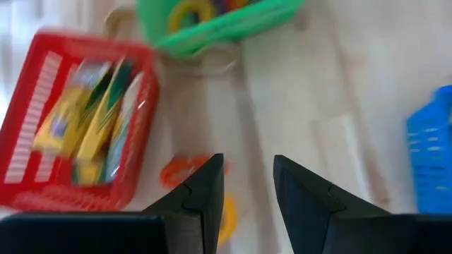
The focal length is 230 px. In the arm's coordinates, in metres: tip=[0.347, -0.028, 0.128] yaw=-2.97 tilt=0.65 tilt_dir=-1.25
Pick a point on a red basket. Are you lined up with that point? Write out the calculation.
Red basket: pixel (37, 187)
Where the gripper would land if lowered straight down: (252, 183)
Offset right in the image ≈ -0.205 m
Offset up in the image ≈ -0.004 m
Image right, in the arm's axes = (cos(yaw), sin(yaw)) = (cos(-2.97), sin(-2.97)) = (-0.985, -0.171)
Image up, in the arm's axes = (-sin(yaw), cos(yaw)) = (0.171, -0.985)
Move = offset right × image right + offset up × image up = -0.205 × (-0.985, -0.171) + (-0.004) × (0.171, -0.985) = (0.201, 0.039) m
Goal = tip + move = (0.347, -0.028) + (0.201, 0.039) = (0.548, 0.011) m
Distance to move = √(0.201² + 0.039²) = 0.205 m
Lined up (within 0.02 m)? 0.205 ≥ 0.02, so no
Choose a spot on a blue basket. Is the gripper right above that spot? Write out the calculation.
Blue basket: pixel (429, 129)
Where the gripper would land if lowered straight down: (252, 183)
Offset right in the image ≈ 0.135 m
Offset up in the image ≈ 0.034 m
Image right, in the arm's axes = (cos(yaw), sin(yaw)) = (cos(-2.97), sin(-2.97)) = (-0.985, -0.171)
Image up, in the arm's axes = (-sin(yaw), cos(yaw)) = (0.171, -0.985)
Move = offset right × image right + offset up × image up = 0.135 × (-0.985, -0.171) + 0.034 × (0.171, -0.985) = (-0.127, -0.057) m
Goal = tip + move = (0.347, -0.028) + (-0.127, -0.057) = (0.220, -0.085) m
Distance to move = √((-0.127)² + (-0.057)²) = 0.139 m
Lined up (within 0.02 m)? 0.139 ≥ 0.02, so no
